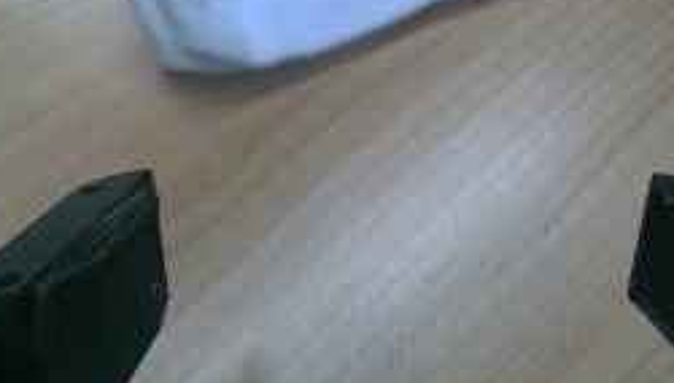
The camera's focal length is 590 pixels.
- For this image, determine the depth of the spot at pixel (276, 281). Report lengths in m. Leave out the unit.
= 0.150
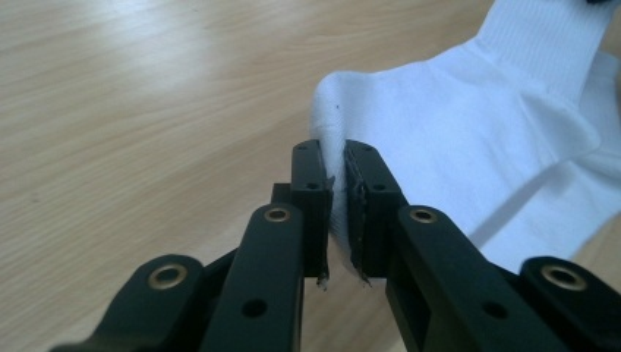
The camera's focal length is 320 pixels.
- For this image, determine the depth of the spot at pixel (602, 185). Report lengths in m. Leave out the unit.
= 0.193
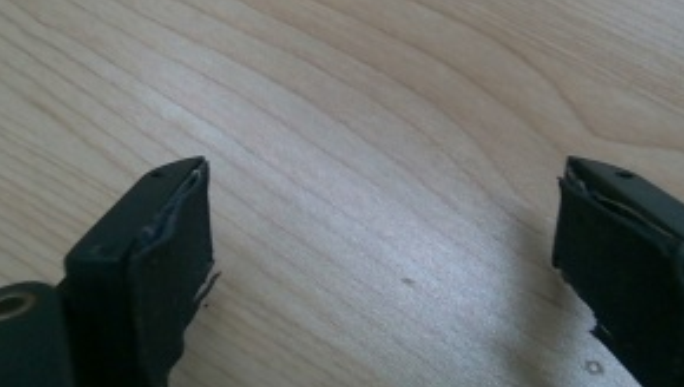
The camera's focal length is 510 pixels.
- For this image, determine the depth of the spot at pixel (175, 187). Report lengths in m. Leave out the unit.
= 0.082
